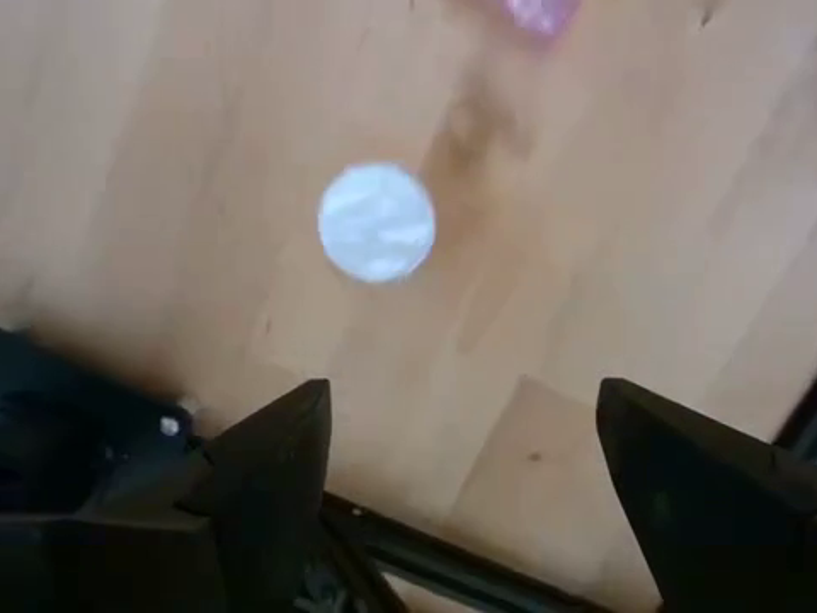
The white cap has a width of 4.5 cm.
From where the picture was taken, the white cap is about 21.0 cm away.
